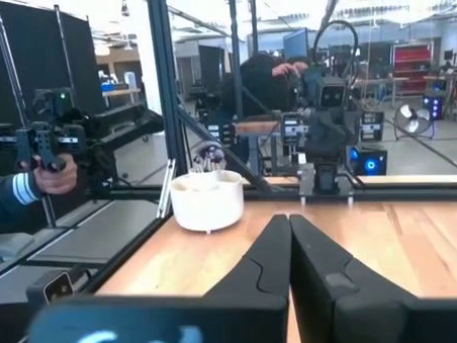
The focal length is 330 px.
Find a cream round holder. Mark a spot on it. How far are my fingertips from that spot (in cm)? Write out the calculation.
Where the fingertips would meet: pixel (288, 238), depth ≈ 10.9 cm
Cream round holder: pixel (207, 197), depth ≈ 61.4 cm
Forward = object depth - fingertip depth = 61.4 - 10.9 = 50.5 cm
Right of the fingertips ≈ -10.2 cm
Down from the fingertips ≈ 1.0 cm
Distance = √(forward² + right² + down²) = √(50.5² + (-10.2)² + 1.0²) = 51.5 cm
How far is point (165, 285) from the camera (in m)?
0.497
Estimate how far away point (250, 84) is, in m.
2.085
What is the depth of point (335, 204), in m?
0.744
